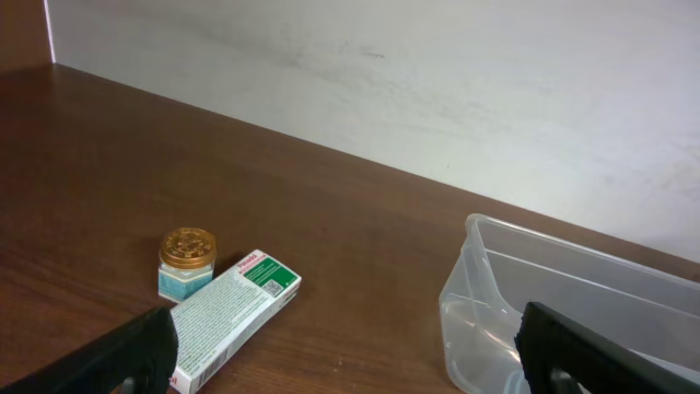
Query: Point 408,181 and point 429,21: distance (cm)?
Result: 25.0 cm
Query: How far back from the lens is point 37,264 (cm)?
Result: 27.6 cm
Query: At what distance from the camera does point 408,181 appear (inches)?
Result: 24.0 in
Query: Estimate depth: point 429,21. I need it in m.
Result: 0.531 m
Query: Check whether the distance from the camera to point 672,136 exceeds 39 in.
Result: no
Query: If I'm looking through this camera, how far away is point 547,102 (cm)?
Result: 56.5 cm
